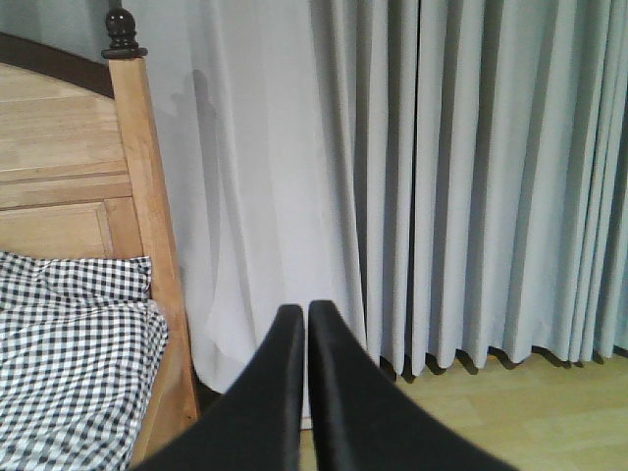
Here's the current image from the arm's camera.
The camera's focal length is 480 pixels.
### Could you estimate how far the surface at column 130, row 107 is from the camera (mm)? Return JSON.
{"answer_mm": 1018}

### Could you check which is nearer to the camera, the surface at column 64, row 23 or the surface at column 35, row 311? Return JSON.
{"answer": "surface at column 35, row 311"}

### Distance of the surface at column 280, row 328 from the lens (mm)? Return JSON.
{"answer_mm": 103}

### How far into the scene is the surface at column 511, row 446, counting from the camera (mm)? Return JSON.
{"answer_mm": 1309}

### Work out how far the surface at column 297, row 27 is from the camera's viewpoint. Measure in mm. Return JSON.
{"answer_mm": 1134}

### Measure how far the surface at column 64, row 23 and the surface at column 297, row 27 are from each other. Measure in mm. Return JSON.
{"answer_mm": 526}

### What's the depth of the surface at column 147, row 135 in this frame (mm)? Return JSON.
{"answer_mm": 1046}

